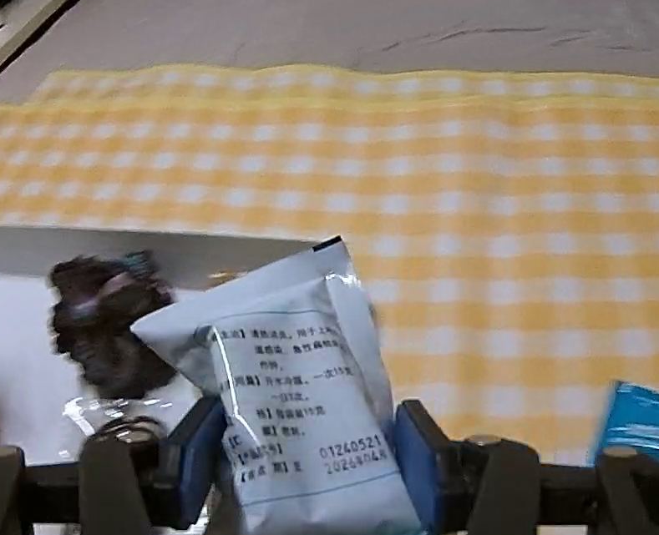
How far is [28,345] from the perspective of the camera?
0.375 meters

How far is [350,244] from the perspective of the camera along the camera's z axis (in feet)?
1.384

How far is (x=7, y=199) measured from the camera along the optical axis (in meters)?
0.489

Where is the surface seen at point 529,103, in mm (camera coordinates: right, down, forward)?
(166, -136, 486)

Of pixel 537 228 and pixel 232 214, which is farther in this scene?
pixel 232 214

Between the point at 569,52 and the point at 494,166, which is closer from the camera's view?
the point at 494,166

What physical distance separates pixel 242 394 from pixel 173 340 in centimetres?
2.6

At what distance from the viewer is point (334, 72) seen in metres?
0.552

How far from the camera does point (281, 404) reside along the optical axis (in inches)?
4.93

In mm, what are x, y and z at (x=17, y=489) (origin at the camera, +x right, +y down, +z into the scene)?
(-44, 32, 76)

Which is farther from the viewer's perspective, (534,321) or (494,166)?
(494,166)

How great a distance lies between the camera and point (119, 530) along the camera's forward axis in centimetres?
6.7

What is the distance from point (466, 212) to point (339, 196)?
0.094 metres

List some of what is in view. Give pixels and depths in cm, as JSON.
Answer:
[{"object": "pale blue printed packet", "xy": [301, 390], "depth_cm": 12.8}, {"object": "yellow checked cloth", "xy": [551, 214], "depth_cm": 40.4}, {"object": "small blue sachet", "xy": [656, 426], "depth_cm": 27.3}, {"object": "grey bed", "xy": [384, 22], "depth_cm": 62.6}]

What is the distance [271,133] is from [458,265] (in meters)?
0.207

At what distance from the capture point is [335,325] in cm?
13.9

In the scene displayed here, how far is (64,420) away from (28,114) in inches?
14.68

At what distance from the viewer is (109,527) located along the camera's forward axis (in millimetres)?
67
